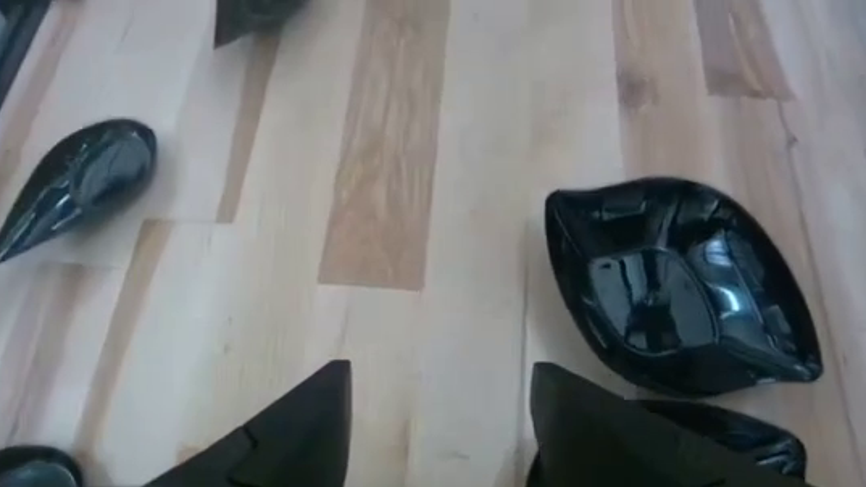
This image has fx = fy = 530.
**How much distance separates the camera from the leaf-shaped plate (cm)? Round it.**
20

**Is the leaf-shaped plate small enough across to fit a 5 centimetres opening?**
no

